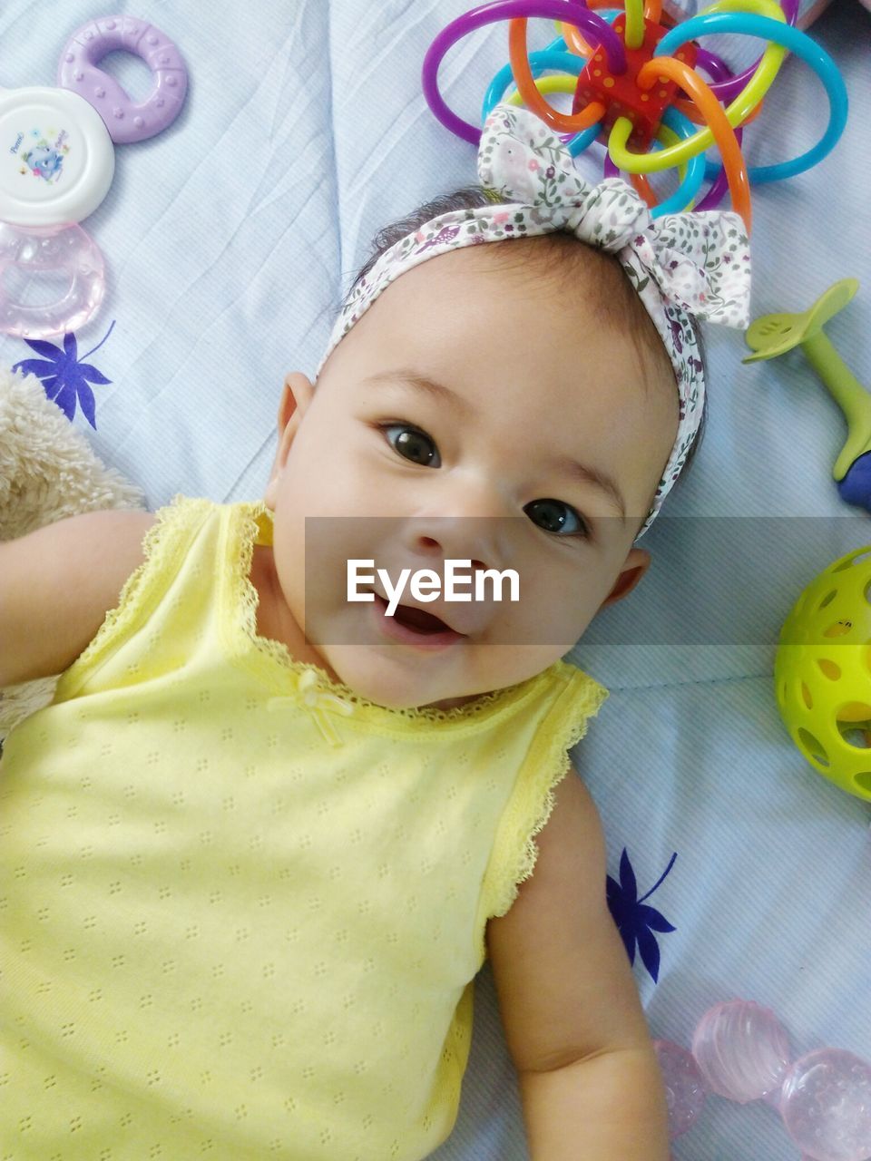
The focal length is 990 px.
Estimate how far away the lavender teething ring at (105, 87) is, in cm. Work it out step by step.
Endpoints: (81, 28), (172, 125)
Physical size: about 5.0 cm
Size in the image = sqrt((172 - 81)^2 + (125 - 28)^2) = 133 px
Distance = focal length * physical size / size in the image = 990 * 5.0 / 133 = 37.2 cm
